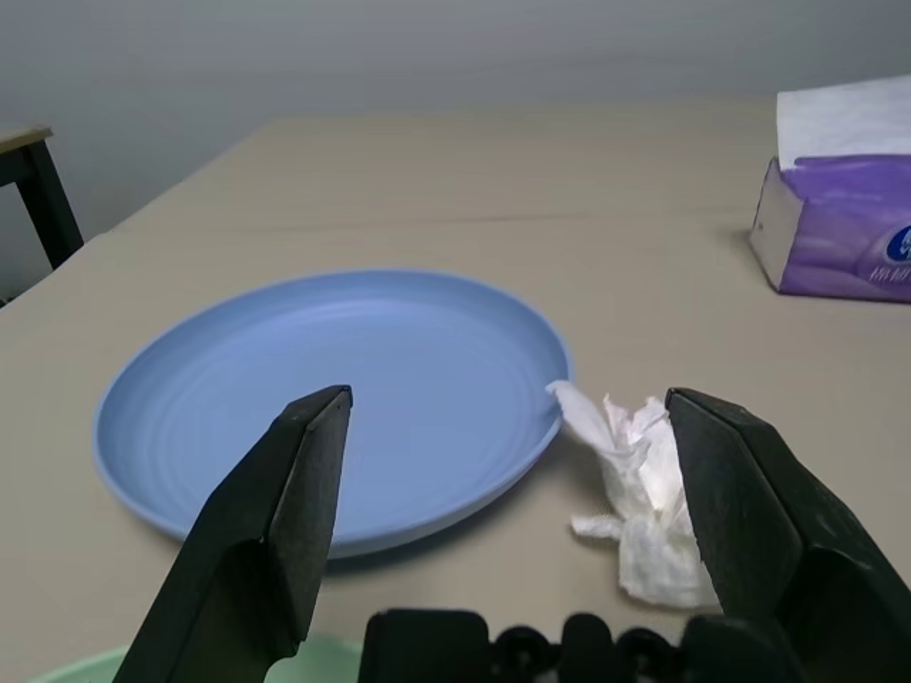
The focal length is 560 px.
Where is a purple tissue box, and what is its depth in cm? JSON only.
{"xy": [830, 235], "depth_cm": 30.2}
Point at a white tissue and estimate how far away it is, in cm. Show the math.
Position in the image: (856, 117)
Edge pixels: (840, 85), (849, 154)
Size in pixels = √((849 - 840)² + (154 - 85)²) = 70 px
True size ≈ 4.1 cm
Distance from the camera = focal length · true size / size in pixels = 560 · 4.1 / 70 = 32.8 cm
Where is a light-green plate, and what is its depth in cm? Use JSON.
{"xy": [336, 653], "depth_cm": 15.1}
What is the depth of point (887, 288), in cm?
30.7
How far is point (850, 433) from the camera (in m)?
0.22
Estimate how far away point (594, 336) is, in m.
0.30
